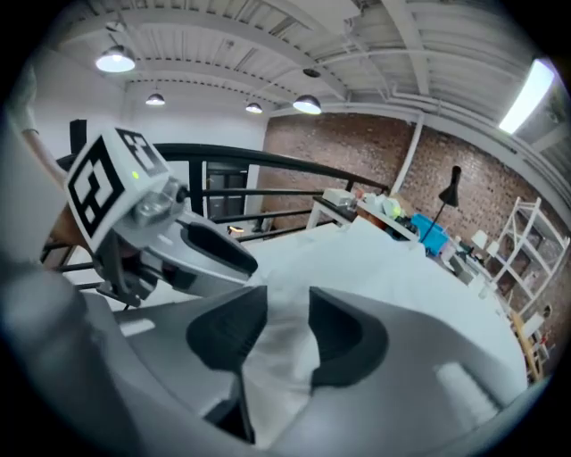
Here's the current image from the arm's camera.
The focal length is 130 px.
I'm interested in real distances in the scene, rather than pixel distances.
What's the length of the vector from point (x=257, y=174) to point (x=222, y=160)? Tell me briefly. Around 655cm.
Quick one: depth of point (x=282, y=146)? Tell me briefly. The camera is 477cm from point (x=282, y=146).
How far back from the lens is point (x=257, y=174)? Tell me briefly. That's 662cm.
depth from camera for point (x=339, y=164)
Tell me briefly. 306cm or so.
Depth reading at point (x=289, y=117)? Tell me briefly. I'd say 424cm.
Measure how far point (x=282, y=146) and point (x=170, y=253) are from each other. Tell me briefly. About 555cm apart.
Where along the depth axis is point (x=222, y=160), counting from the camera? Tell me briefly. About 57cm from the camera.
Could you work out the distance between point (x=381, y=153) and point (x=289, y=117)? Tell me briefly. About 369cm apart.
